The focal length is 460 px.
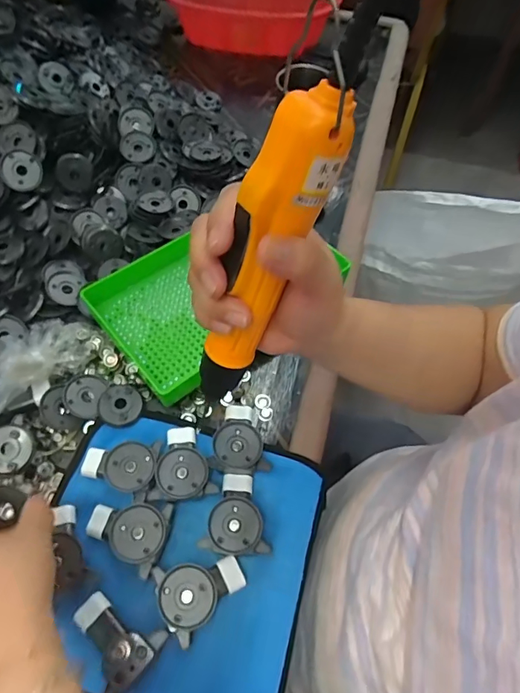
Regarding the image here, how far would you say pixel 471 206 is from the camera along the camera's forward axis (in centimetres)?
78.5

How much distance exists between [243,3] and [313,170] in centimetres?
74.5

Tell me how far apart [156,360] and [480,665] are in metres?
0.329

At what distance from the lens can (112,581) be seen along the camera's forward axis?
0.345 m

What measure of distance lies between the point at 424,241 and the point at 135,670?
76.7 cm

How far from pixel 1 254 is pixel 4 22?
1.073 ft

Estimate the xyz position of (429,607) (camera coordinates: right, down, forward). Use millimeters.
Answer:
(107, 165, 293)

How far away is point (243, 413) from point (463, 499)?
19.4 cm

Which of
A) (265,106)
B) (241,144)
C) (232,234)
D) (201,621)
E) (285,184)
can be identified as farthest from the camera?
(265,106)

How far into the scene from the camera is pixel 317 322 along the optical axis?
266mm

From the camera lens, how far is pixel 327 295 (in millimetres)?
247

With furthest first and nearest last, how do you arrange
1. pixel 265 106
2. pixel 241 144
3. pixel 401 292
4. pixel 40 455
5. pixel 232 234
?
pixel 401 292 > pixel 265 106 > pixel 241 144 > pixel 40 455 > pixel 232 234

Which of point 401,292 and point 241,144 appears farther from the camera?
point 401,292

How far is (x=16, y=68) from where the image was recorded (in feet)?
1.680

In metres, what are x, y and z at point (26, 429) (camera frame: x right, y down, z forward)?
(-0.204, 0.072, 0.383)

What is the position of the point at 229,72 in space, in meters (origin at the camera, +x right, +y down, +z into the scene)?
(-0.050, -0.441, 0.741)

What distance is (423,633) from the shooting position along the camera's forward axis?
0.287 m

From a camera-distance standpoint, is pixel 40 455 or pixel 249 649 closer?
pixel 249 649

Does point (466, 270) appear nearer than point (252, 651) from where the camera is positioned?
No

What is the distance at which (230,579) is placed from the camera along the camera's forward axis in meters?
0.349

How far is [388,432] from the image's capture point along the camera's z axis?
21.42 inches

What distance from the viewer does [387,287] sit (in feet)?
2.688

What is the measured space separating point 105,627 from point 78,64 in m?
0.643
